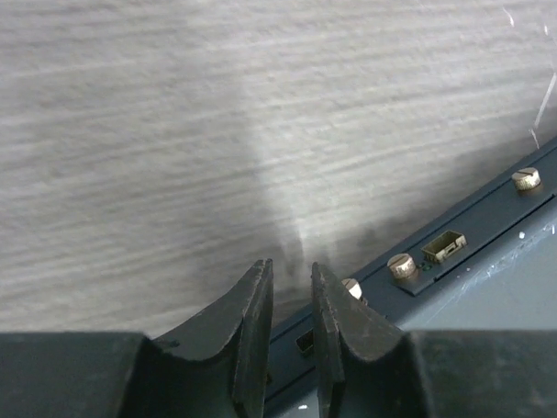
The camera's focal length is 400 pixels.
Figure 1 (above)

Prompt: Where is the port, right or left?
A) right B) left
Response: A

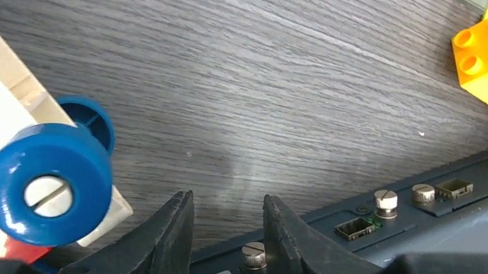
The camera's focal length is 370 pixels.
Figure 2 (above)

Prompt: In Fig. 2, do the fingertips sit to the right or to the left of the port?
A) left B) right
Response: A

